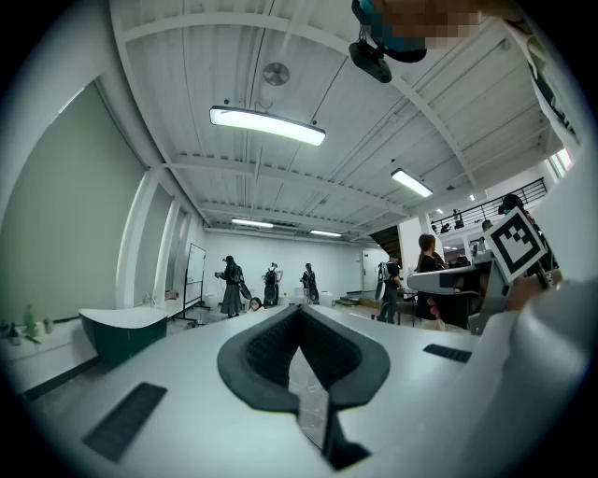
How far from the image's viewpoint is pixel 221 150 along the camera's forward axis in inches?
71.96

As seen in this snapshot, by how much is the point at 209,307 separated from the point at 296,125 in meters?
4.914

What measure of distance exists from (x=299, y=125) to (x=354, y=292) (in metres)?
6.455

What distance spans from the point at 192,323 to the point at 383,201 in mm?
4924

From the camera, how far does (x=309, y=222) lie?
431.1 cm

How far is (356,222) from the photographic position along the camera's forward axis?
4.735 metres

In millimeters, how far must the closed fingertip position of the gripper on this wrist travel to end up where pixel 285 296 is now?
4625

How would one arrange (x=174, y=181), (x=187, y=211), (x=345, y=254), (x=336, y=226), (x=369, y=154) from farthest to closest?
(x=345, y=254) > (x=336, y=226) > (x=187, y=211) > (x=174, y=181) > (x=369, y=154)

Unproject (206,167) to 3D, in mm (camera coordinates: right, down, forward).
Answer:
(-1464, -1108, 1887)

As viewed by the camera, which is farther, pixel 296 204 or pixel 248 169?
pixel 296 204

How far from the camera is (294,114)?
4.391 feet

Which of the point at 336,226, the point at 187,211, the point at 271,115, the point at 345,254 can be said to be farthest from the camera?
the point at 345,254

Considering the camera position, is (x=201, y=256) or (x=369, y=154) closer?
(x=369, y=154)

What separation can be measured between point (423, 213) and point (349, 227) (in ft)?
7.676

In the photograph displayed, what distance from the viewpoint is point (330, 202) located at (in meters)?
3.431

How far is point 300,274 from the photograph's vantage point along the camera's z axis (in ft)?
17.539

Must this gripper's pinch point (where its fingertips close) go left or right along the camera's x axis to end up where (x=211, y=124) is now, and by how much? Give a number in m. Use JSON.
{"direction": "left", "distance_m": 1.117}

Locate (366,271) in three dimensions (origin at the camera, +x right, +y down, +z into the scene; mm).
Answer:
(3022, 1515, 5754)

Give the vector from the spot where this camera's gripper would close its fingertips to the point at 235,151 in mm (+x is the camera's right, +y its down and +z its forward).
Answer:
(-962, -1369, 1771)

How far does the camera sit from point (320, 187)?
252.5 centimetres

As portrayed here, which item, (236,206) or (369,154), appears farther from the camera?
(236,206)

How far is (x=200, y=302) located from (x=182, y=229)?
2343 mm

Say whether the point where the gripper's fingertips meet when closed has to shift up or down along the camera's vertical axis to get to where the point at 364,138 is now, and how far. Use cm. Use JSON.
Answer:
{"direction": "up", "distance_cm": 139.5}

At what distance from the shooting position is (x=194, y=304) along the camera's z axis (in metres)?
3.584

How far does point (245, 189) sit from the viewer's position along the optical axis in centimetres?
288.1

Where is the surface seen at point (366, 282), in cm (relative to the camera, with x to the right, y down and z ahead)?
(300.1, 199.5, 564.8)

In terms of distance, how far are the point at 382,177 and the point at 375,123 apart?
124.8cm
